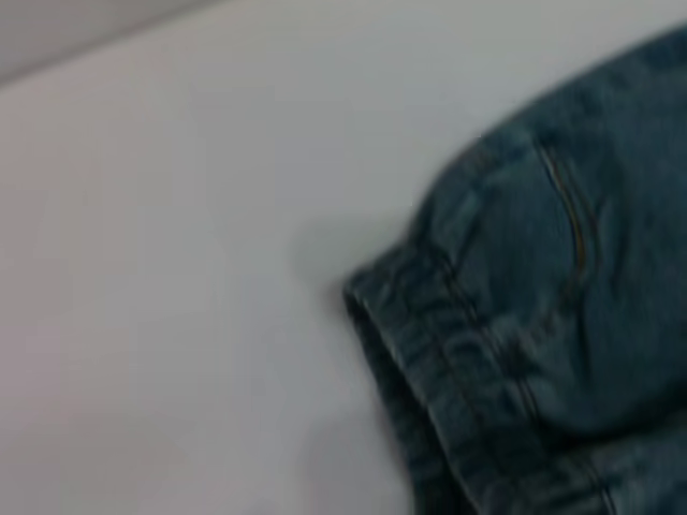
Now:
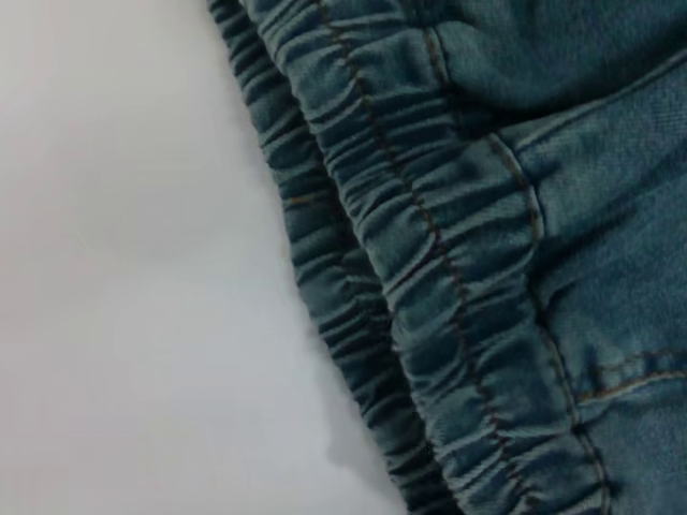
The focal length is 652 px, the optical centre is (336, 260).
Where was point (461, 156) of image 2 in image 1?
[552, 466]
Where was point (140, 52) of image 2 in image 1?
[321, 388]
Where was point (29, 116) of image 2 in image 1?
[242, 431]
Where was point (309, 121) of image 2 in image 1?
[443, 440]
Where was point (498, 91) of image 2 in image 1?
[571, 423]
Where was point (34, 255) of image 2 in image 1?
out of view
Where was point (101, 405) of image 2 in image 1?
out of view
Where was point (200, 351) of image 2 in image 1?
out of view
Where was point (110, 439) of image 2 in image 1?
out of view
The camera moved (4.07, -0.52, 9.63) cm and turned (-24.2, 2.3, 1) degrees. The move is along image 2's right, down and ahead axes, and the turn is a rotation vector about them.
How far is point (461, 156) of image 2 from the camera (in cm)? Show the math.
Same point in image 1: (552, 466)
Lens distortion: small
Corrected for the turn = (552, 466) rotated by (24.2, -2.3, -1) degrees = (516, 180)
Disparity in x = 516 - 461 = 55 px
Pixels from centre = 516 - 336 = 180 px
Depth = (focal length * move right - pixels from centre * move ahead) / disparity = (652 * 4.07 - 180 * 9.63) / 55 = (2653.64 - 1733.4) / 55 = 920.24 / 55 = 16.7 cm
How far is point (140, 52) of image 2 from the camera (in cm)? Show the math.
Same point in image 1: (321, 388)
Lens distortion: small
Corrected for the turn = (321, 388) rotated by (24.2, -2.3, -1) degrees = (294, 109)
Disparity in x = 294 - 140 = 154 px
Pixels from centre = 294 - 336 = -42 px
Depth = (focal length * move right - pixels from centre * move ahead) / disparity = (652 * 4.07 - (-42) * 9.63) / 154 = (2653.64 - (-404.46)) / 154 = 3058.1 / 154 = 19.9 cm
